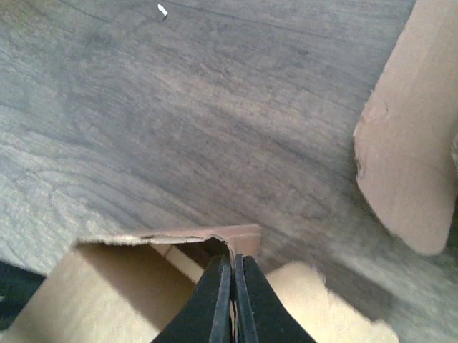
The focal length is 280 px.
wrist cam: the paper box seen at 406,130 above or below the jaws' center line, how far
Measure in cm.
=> Up by 2.7 cm.
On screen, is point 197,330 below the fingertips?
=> Yes.
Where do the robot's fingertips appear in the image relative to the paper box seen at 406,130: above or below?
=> Below.
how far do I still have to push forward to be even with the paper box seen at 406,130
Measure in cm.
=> 7.9 cm.
